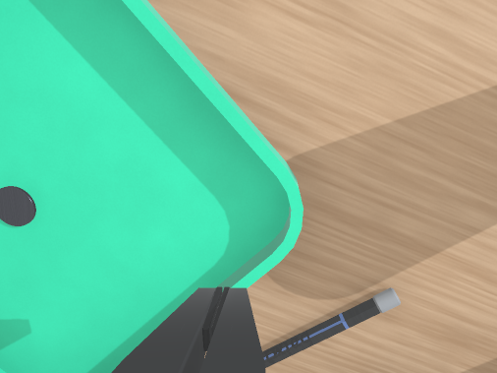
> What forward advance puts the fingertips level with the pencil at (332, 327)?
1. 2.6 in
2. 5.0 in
1
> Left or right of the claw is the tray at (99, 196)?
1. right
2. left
2
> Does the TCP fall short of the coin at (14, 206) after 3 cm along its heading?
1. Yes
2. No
1
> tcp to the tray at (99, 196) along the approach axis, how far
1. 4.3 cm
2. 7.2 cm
2
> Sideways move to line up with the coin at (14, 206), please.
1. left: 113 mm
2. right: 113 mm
1
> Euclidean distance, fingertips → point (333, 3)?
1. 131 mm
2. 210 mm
1
